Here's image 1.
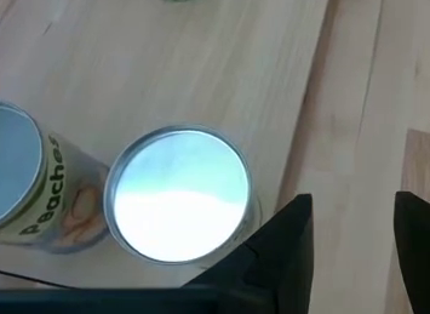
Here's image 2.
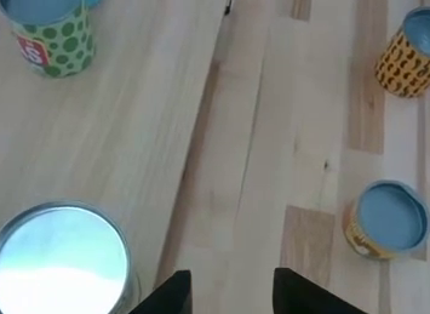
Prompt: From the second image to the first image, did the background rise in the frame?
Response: yes

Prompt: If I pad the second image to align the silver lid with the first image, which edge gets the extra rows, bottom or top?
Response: bottom

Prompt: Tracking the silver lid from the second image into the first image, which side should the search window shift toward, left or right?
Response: right

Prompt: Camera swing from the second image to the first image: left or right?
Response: left

